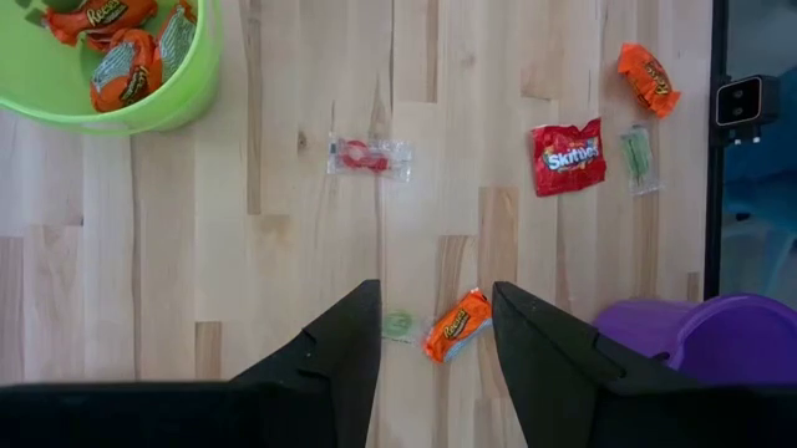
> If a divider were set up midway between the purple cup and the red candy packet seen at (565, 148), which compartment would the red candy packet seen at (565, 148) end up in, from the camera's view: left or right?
left
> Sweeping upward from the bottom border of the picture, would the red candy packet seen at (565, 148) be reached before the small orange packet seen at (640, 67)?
yes
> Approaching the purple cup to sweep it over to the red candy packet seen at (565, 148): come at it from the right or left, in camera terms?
right
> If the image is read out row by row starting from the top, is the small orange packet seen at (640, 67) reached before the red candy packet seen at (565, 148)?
yes
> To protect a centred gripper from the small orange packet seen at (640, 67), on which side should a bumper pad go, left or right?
right
